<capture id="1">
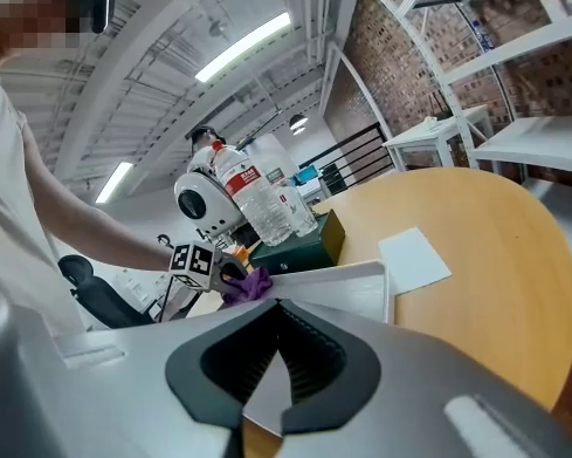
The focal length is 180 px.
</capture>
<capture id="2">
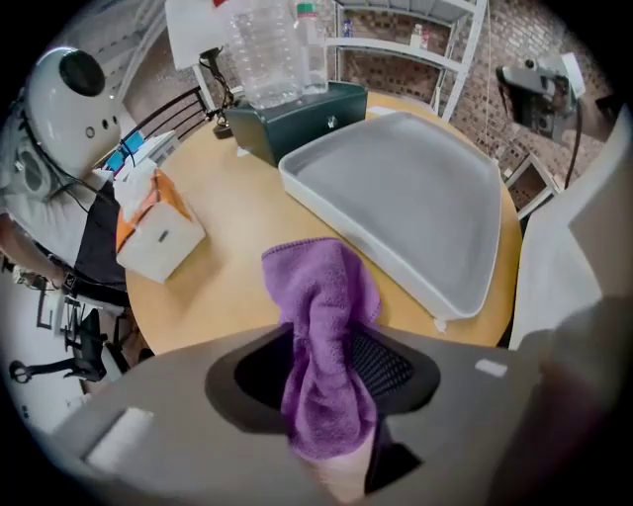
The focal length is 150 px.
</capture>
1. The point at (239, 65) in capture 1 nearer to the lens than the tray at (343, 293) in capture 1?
No.
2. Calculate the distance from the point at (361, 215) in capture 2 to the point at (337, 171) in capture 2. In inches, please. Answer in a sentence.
I get 3.0 inches.
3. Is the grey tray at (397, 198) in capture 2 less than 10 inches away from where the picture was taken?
Yes.
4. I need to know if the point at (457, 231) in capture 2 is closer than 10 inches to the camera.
Yes.
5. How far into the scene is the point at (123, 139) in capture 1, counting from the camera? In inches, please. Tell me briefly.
79.0 inches.
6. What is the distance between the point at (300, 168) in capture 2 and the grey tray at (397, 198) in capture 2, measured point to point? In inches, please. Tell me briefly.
Approximately 5.1 inches.
